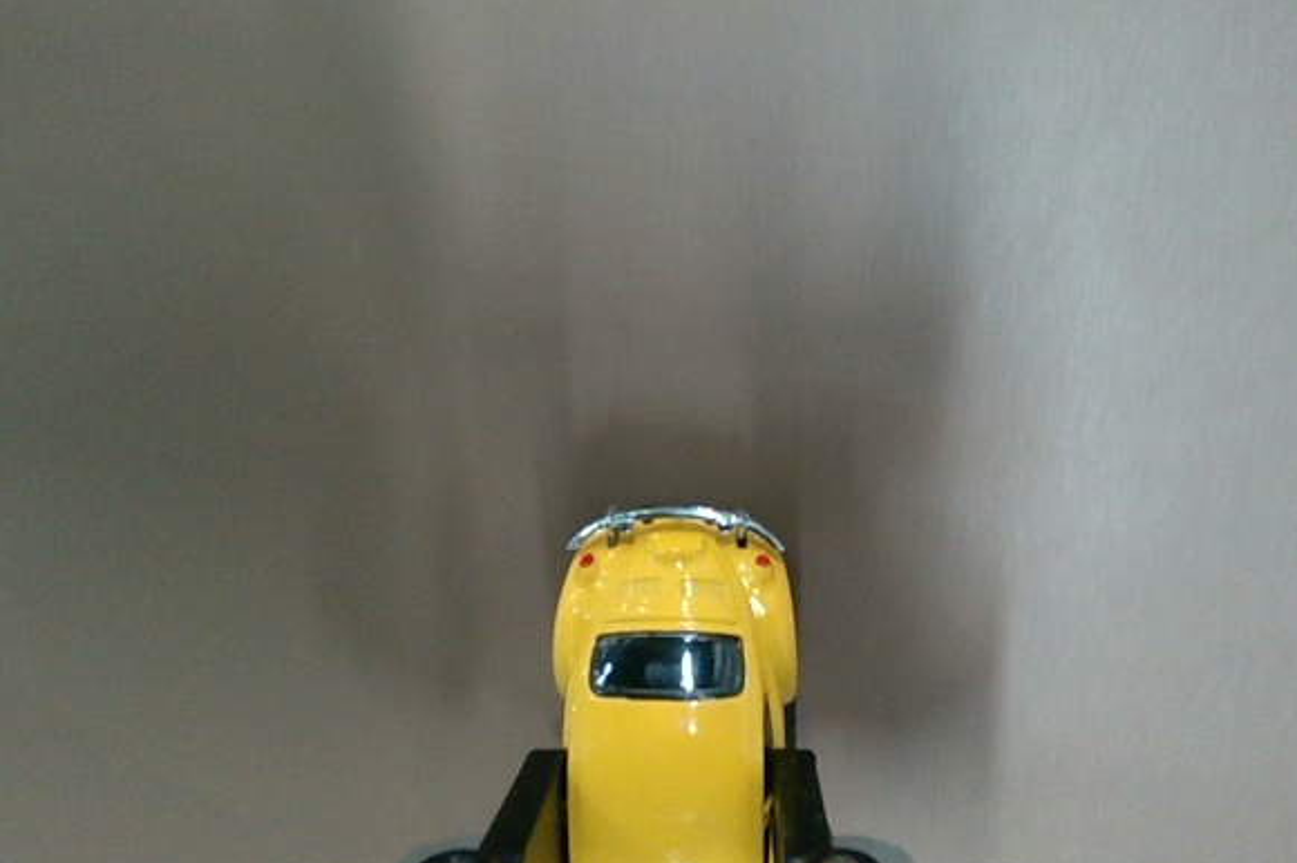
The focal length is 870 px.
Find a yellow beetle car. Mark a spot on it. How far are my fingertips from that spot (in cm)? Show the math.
Where the fingertips would meet: at (668, 797), depth ≈ 16.4 cm
Yellow beetle car: at (674, 640), depth ≈ 14.6 cm
Forward = object depth - fingertip depth = 14.6 - 16.4 = -1.8 cm
Right of the fingertips ≈ 0.2 cm
Down from the fingertips ≈ -3.4 cm
Straight-line distance = √(forward² + right² + down²) = √((-1.8)² + 0.2² + (-3.4)²) = 3.9 cm
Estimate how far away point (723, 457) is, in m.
0.168
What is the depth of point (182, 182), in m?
0.175
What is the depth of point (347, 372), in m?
0.177
